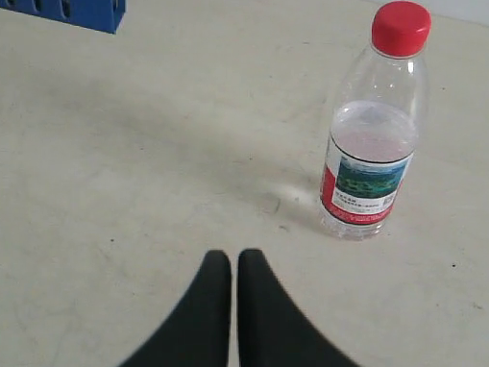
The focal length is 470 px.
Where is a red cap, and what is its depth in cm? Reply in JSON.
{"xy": [403, 22], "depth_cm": 27.3}
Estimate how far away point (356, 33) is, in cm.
63.3
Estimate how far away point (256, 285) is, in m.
0.10
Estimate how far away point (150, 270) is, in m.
0.43
